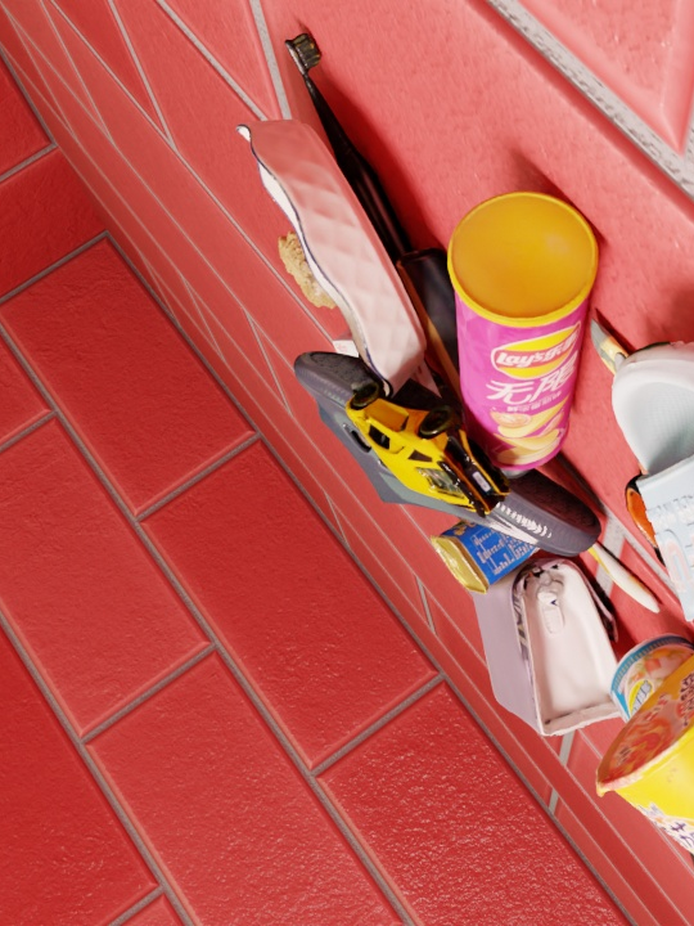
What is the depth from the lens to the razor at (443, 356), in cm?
79.2
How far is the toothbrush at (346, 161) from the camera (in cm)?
80.0
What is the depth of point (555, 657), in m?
1.01
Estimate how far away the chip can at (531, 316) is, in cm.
65.3
